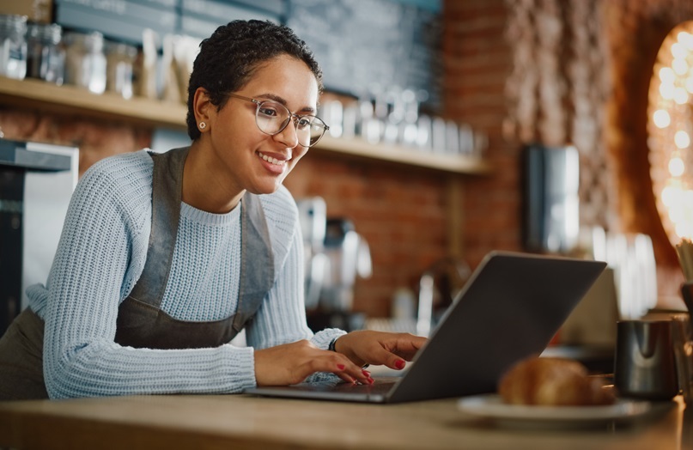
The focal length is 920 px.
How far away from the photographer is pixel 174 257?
1732mm

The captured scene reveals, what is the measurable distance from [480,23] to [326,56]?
943 mm

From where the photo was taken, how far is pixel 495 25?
440 cm

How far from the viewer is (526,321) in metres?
1.31

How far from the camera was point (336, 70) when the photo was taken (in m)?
3.97

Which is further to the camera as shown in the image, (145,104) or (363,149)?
(363,149)

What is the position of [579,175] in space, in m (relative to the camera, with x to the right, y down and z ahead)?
(1.18, -0.25, 4.64)

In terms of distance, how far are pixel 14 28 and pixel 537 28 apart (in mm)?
2712

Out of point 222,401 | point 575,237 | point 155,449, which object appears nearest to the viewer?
point 155,449

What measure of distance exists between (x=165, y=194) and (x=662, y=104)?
14.4 ft

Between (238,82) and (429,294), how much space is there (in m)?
2.60

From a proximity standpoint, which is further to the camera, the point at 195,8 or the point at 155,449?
the point at 195,8

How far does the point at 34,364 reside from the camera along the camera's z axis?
68.7 inches

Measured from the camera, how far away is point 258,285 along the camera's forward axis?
1854mm

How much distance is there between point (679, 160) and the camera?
5551 mm

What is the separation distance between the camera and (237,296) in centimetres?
183

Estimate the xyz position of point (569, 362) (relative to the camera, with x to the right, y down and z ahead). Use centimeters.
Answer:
(26, 16, 108)

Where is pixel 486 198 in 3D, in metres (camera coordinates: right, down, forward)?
(0.68, -0.13, 4.43)

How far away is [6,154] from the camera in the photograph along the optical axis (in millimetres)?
2166

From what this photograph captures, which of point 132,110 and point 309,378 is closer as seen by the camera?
point 309,378

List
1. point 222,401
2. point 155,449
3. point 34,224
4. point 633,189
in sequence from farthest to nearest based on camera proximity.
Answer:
point 633,189 > point 34,224 > point 222,401 > point 155,449

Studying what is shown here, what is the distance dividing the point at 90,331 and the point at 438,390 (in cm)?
55

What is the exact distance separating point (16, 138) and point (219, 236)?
139 cm
